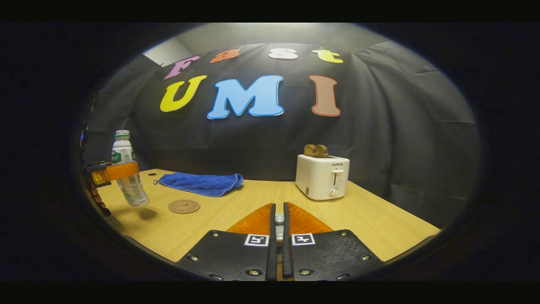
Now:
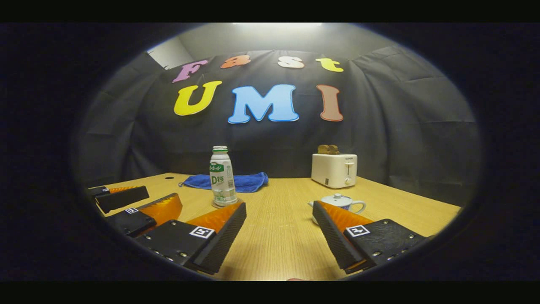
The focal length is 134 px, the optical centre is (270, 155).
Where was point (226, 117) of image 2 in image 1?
[206, 112]
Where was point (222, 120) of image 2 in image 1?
[201, 116]
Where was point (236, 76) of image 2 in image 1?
[223, 69]
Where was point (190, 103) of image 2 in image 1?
[174, 99]
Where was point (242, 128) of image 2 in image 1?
[221, 124]
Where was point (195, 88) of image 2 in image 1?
[182, 84]
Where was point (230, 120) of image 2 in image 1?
[209, 115]
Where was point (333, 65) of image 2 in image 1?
[331, 56]
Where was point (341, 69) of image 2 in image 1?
[341, 60]
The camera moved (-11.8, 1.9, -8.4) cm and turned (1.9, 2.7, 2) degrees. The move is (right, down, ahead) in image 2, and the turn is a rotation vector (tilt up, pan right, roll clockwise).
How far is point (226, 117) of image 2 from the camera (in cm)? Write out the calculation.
Same point in image 1: (206, 112)
Lens distortion: too large to triangulate
Estimated depth ≈ 66.3 cm
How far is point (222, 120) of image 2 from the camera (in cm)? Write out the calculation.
Same point in image 1: (201, 116)
Lens distortion: too large to triangulate
Estimated depth ≈ 66.2 cm
